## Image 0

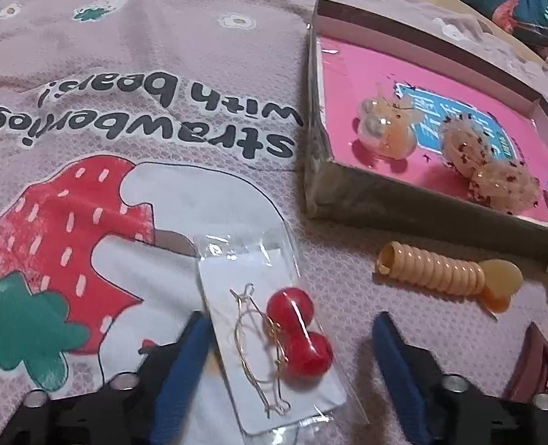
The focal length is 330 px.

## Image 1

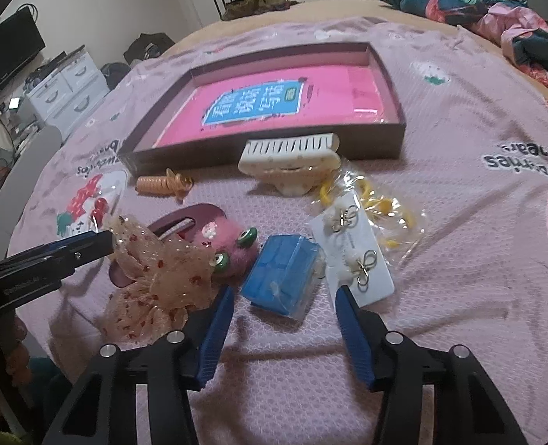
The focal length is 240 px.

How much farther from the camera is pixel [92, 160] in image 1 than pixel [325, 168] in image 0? 20.5 cm.
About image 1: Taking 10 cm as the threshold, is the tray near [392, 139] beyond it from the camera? Yes.
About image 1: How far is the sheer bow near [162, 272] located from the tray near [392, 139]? 18.5 cm.
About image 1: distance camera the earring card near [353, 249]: 12.4 cm.
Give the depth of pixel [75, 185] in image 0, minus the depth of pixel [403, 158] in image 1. -3.3 cm.
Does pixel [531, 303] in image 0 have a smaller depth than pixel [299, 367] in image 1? No.
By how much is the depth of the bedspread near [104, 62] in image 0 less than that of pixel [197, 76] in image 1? 16.5 cm.
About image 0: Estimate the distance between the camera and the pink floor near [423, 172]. 19.4 cm.
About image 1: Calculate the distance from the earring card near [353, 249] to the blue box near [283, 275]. 4.1 cm.
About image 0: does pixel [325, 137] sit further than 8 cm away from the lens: Yes.
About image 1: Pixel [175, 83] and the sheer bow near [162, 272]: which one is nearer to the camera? The sheer bow near [162, 272].
